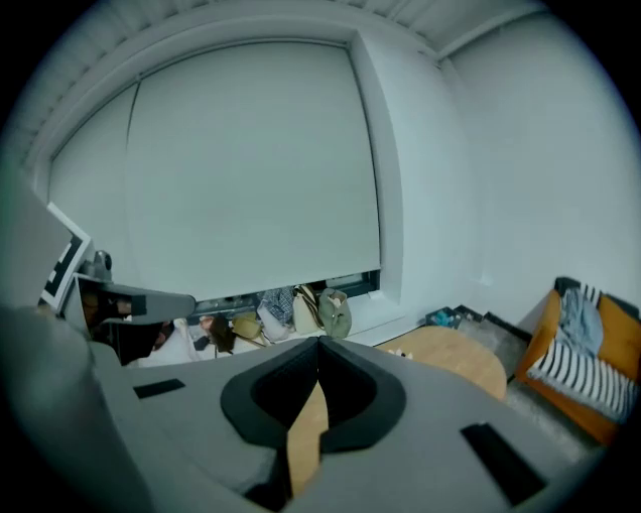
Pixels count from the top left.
Operator: Distance of the spot at pixel 434,143 from the lens? Tell me briefly.
Robot: Looks like 77.9 cm.
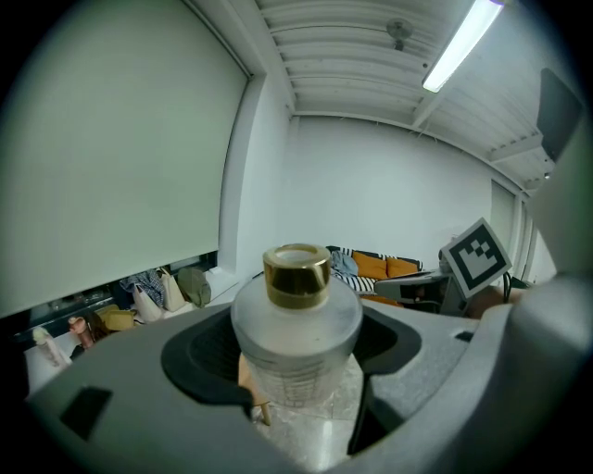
Operator: Distance of the spot at pixel 339,333 from the lens? Tell me briefly.
Robot: Looks like 6.7 cm.
